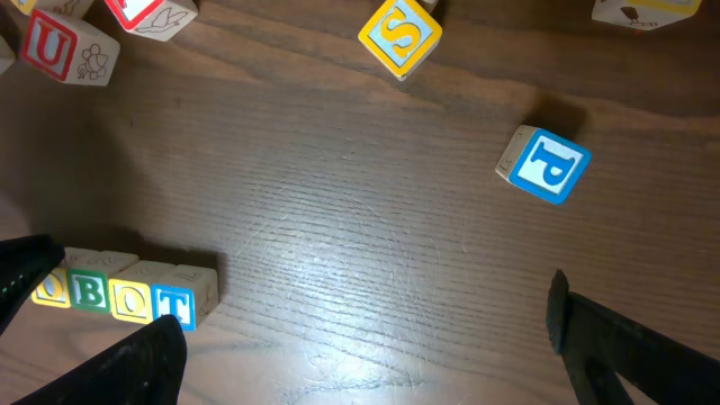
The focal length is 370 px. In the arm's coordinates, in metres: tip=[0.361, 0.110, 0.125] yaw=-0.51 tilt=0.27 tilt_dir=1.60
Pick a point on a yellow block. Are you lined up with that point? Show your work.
Yellow block: at (48, 296)
Spot straight below the gripper: (388, 215)
Gap right in the picture ≈ -0.225 m
Gap up in the picture ≈ -0.058 m
Picture right, in the arm's axes = (cos(yaw), sin(yaw)) = (cos(-0.51), sin(-0.51)) = (0.873, -0.488)
Picture up, in the arm's axes = (-sin(yaw), cos(yaw)) = (0.488, 0.873)
Move = gap right × picture right + gap up × picture up = -0.225 × (0.873, -0.488) + (-0.058) × (0.488, 0.873) = (-0.225, 0.059) m
Goal = tip + move = (0.361, 0.110) + (-0.225, 0.059) = (0.136, 0.169) m
Distance to move = √((-0.225)² + 0.059²) = 0.233 m
Lined up (within 0.02 m)? 0.233 ≥ 0.02, so no
